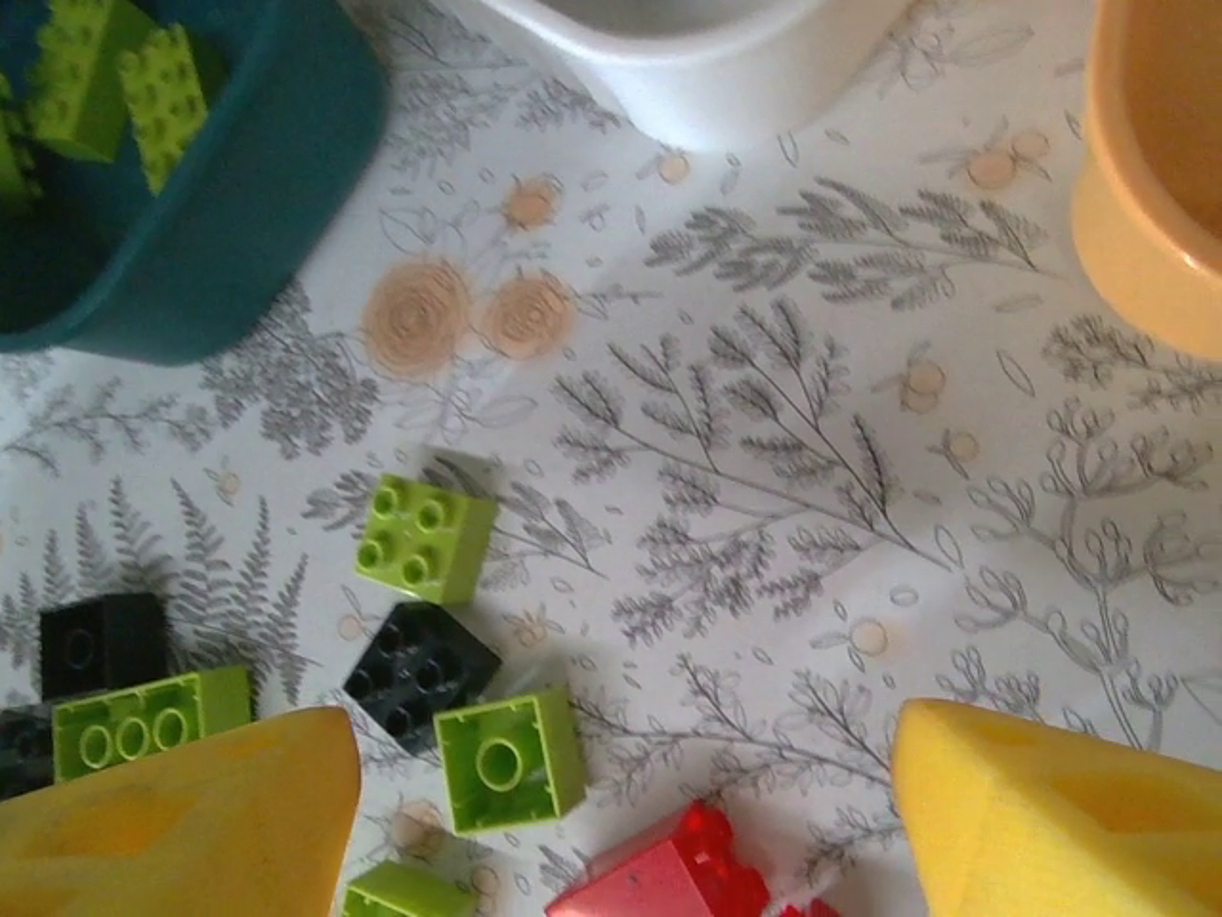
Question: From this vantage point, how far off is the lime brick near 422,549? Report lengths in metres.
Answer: 0.215

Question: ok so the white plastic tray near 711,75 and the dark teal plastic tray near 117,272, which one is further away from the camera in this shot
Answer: dark teal plastic tray

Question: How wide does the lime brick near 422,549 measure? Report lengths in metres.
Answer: 0.036

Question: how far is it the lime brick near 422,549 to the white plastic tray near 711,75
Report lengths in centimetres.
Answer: 14.5

